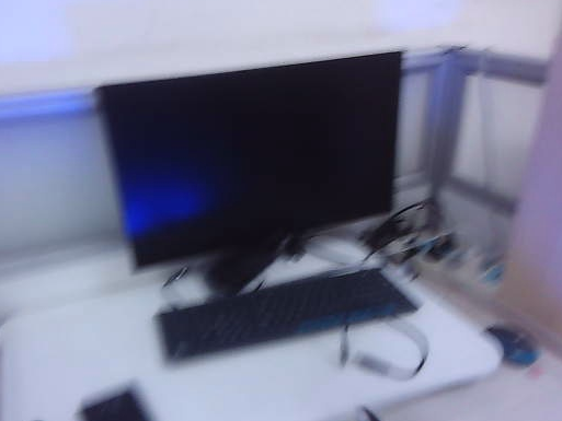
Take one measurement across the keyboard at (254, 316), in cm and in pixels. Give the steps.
Actual size ≈ 41.9 cm
Edge pixels: (162, 336), (394, 287)
Size in the image = √((394 − 162)² + (336 − 287)²) = 237 px
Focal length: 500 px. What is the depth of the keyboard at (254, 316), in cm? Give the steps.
Depth = focal length × actual size / size in the image = 500 × 41.9 / 237 = 88.4 cm
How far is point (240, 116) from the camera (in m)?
0.816
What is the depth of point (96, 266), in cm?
93.6
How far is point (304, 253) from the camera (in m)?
1.060
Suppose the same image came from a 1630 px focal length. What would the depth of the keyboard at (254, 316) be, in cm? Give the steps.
Depth = focal length × actual size / size in the image = 1630 × 41.9 / 237 = 288.2 cm
